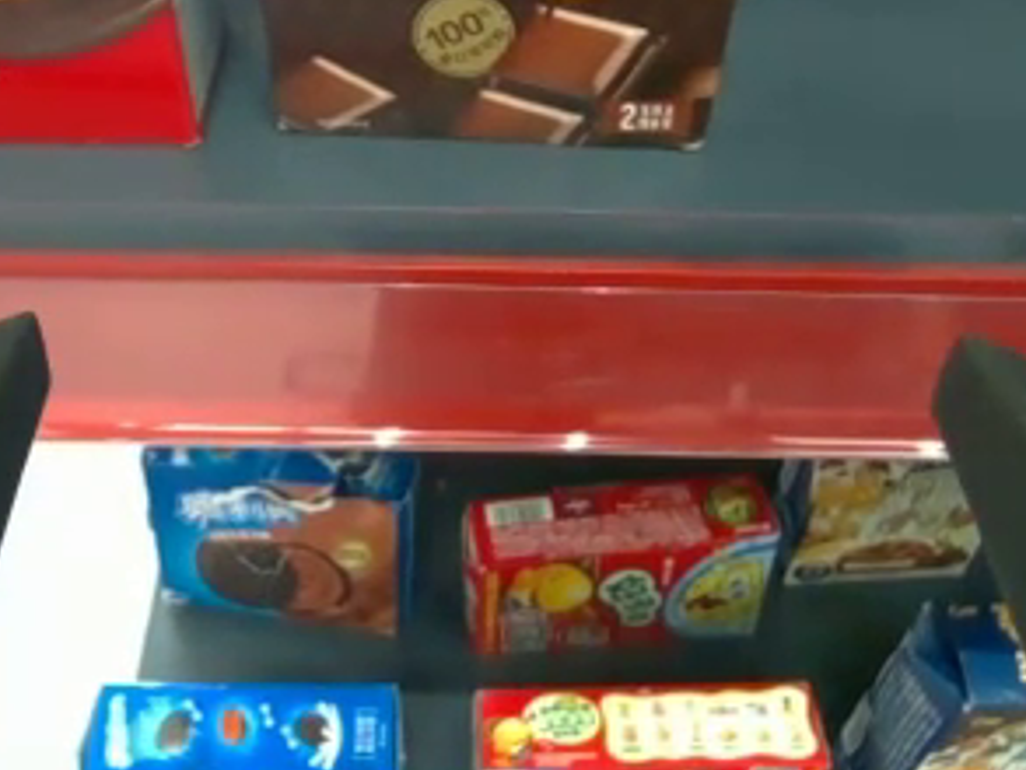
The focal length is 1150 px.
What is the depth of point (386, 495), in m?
0.530
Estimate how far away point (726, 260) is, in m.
0.223
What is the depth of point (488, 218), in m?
0.223
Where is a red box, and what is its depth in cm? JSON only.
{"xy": [614, 764], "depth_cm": 47.1}
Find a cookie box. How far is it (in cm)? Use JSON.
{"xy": [232, 768], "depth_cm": 47.1}
